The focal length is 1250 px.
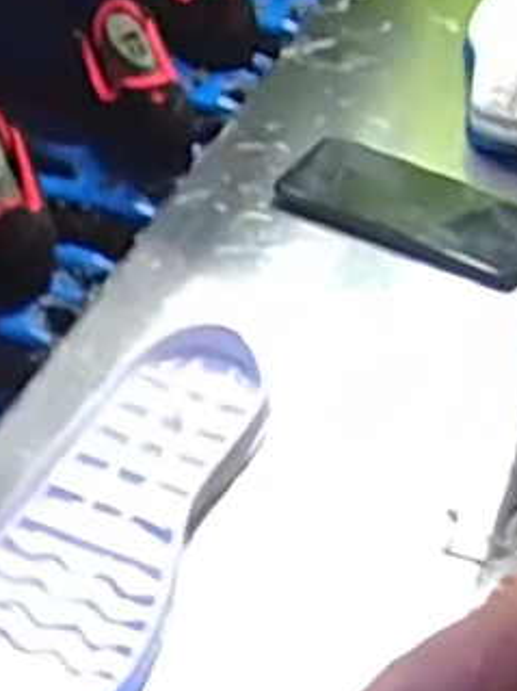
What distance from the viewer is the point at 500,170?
78.7 cm

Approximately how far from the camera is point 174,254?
2.334 feet

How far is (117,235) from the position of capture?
2.690ft

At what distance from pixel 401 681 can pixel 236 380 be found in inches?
11.14

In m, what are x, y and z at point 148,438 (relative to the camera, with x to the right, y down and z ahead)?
(-0.051, 0.043, 0.589)

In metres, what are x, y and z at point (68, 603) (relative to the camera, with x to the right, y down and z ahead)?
(-0.079, 0.107, 0.526)

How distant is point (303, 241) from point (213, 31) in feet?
1.016

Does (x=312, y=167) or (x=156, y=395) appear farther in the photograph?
(x=312, y=167)

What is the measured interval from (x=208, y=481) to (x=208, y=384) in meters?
0.066

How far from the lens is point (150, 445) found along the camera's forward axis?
0.587m

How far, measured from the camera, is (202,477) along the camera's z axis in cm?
57.0

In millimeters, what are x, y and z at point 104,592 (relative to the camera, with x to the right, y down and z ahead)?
(-64, 103, 530)

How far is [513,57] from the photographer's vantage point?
87.3 cm

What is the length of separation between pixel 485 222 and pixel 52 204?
28.8cm

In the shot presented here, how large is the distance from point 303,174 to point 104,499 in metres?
0.277

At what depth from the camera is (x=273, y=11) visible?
1.007 metres

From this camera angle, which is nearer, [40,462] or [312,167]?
[40,462]

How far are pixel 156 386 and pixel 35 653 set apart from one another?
0.509ft

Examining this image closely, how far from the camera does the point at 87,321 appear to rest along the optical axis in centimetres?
67.2

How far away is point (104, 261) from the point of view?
30.08 inches
